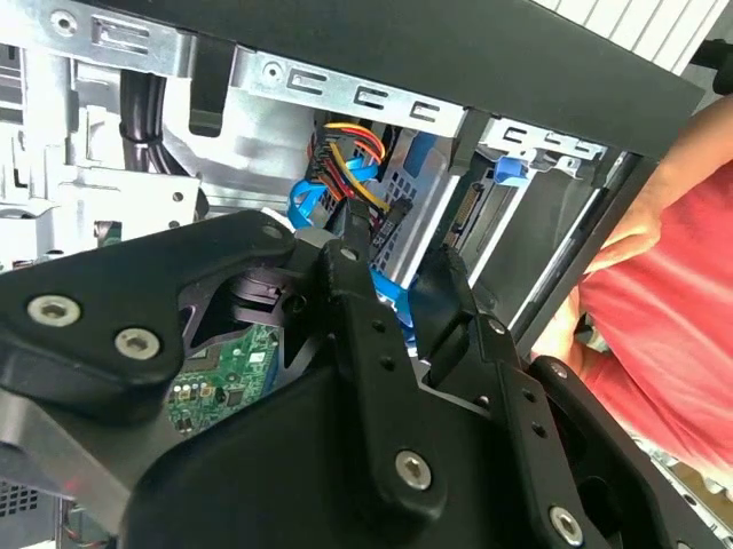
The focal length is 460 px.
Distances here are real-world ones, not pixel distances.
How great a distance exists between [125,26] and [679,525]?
0.15m

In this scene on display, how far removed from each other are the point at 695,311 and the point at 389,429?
73.4 centimetres

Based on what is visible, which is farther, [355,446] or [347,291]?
[347,291]

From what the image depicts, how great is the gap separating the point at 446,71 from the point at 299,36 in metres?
0.05

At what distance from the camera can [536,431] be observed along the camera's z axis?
8.5 cm

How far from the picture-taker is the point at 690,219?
636 millimetres

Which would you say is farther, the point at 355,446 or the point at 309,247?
the point at 309,247

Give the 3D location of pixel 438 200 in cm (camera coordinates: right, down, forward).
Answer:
(3.5, -3.4, 21.7)

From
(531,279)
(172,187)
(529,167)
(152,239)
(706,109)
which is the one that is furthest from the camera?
(706,109)

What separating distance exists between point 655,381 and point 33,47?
2.772 feet

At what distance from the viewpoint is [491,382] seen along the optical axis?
0.10 meters

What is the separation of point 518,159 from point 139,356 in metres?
0.19

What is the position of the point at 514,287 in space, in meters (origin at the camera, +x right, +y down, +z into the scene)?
(0.094, 0.010, 0.285)

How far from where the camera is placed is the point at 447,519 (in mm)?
65

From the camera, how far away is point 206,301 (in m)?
0.10

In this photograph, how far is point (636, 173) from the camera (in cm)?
22.6

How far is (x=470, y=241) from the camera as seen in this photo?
0.23 metres

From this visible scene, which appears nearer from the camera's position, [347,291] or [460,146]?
[347,291]

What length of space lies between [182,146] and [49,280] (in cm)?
25.0

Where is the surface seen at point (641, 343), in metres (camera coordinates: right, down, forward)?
(0.437, 0.112, 0.708)

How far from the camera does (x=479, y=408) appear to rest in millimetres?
92

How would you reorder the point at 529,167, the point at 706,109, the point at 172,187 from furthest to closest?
the point at 706,109
the point at 529,167
the point at 172,187

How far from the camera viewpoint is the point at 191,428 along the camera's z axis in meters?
0.43
